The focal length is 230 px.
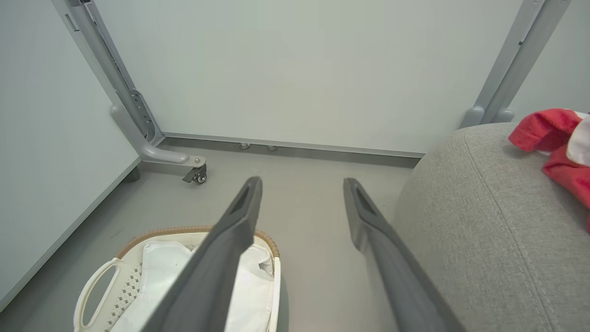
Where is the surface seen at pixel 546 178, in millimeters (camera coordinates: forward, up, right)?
(215, -13, 253)

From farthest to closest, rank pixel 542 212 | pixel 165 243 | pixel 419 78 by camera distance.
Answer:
pixel 419 78 → pixel 165 243 → pixel 542 212

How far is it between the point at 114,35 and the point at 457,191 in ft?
2.728

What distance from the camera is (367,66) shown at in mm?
520

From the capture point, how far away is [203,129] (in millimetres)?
745

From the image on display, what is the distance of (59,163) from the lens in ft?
1.569

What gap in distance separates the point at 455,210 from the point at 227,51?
568 mm

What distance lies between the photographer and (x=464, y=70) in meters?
0.485

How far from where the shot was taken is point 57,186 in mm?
480

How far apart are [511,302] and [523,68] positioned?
0.528 metres

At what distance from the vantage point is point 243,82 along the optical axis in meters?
0.605

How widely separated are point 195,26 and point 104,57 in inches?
10.52

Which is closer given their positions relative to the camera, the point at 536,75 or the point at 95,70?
the point at 536,75

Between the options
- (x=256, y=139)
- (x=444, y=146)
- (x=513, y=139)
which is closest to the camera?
(x=513, y=139)

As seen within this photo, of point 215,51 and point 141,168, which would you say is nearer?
point 215,51

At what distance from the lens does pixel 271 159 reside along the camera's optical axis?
0.777 metres

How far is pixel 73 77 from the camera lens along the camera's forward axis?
485 mm

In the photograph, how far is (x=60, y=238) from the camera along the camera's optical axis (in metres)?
0.492

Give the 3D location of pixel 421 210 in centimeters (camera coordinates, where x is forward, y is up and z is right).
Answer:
(32.3, -6.6, 18.1)

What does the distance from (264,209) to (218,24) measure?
18.58 inches

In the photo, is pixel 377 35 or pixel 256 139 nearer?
pixel 377 35

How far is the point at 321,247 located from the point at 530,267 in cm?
40.1

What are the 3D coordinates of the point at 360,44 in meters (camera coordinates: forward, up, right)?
(0.492, 0.266, 0.143)
